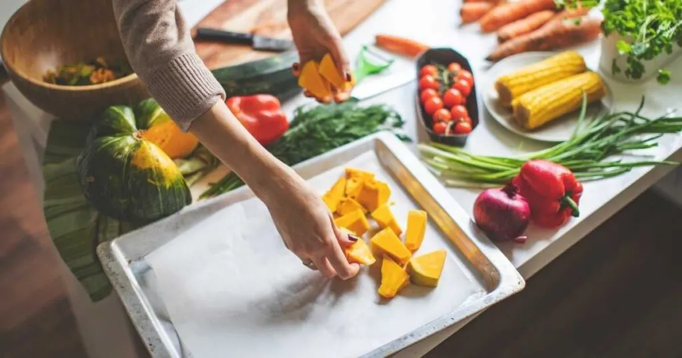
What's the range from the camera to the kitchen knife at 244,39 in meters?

approx. 1.95 meters

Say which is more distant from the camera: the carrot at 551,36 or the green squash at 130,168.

the carrot

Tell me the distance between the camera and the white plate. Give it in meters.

approx. 1.80 meters

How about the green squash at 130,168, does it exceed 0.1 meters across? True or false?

true

